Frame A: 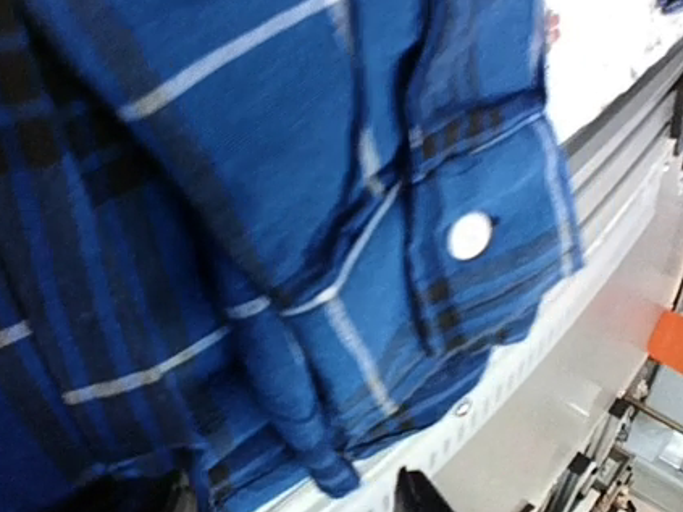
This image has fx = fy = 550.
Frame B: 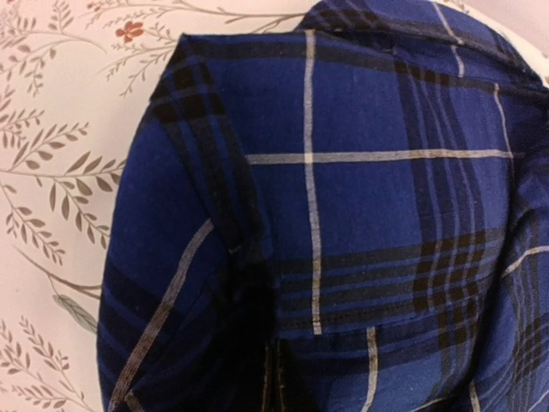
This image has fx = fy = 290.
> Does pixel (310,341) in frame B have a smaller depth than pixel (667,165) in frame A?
Yes.
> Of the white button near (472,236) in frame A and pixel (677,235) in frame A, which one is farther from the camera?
Pixel (677,235) in frame A.
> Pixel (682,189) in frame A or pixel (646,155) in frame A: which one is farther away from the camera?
Pixel (682,189) in frame A.
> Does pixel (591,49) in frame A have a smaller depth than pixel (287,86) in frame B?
No.
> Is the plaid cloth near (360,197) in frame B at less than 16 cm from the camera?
Yes.
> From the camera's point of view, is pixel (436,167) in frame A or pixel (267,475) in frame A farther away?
Pixel (267,475) in frame A.
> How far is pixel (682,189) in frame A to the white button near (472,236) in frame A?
47.0 cm.
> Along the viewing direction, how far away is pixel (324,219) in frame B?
10.6 cm.
